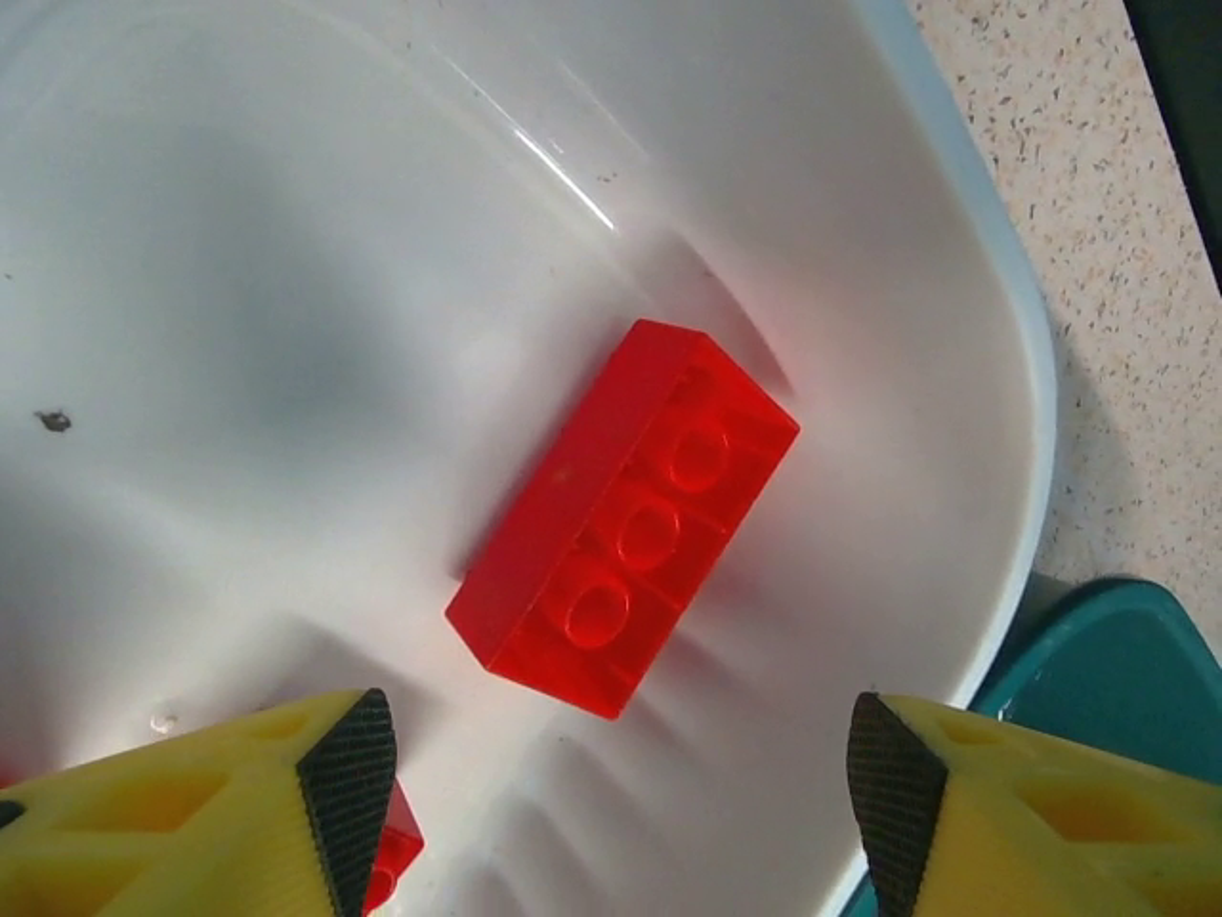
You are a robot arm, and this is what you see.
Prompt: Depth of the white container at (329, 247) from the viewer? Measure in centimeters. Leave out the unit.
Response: 11.0

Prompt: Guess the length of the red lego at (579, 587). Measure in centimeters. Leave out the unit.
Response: 6.3

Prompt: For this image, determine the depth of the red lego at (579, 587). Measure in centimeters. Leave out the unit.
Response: 12.2

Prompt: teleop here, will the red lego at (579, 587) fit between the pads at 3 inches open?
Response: yes

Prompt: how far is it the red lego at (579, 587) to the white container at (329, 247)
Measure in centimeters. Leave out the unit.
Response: 6.5

